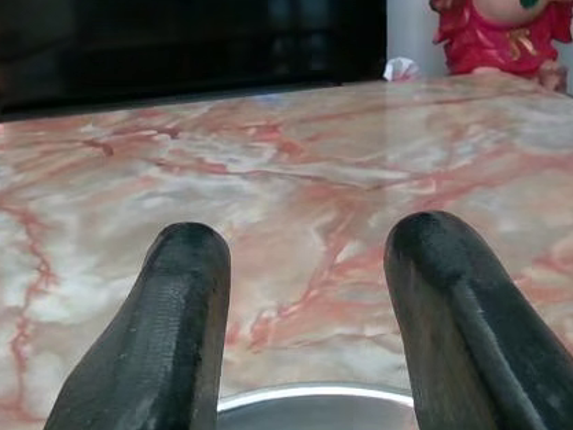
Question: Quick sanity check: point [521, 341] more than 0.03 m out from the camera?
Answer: yes

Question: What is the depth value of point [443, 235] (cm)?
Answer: 9.4 cm

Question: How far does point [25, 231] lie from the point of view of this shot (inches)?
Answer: 17.9 in

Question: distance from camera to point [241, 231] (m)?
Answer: 0.423 m

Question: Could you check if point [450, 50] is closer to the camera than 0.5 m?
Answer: no

